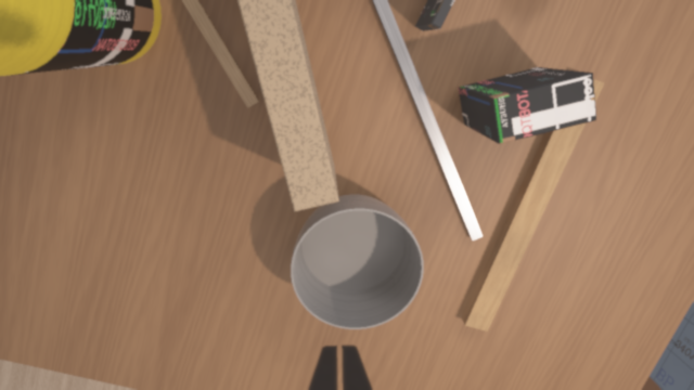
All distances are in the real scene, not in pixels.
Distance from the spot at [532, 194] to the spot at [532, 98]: 4.1 inches
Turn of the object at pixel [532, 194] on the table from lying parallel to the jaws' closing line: 71 deg
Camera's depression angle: 72 deg
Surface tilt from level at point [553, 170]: 0 deg
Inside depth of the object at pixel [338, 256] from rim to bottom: 1.8 inches
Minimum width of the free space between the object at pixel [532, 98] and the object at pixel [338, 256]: 3.0 inches
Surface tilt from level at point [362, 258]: 0 deg
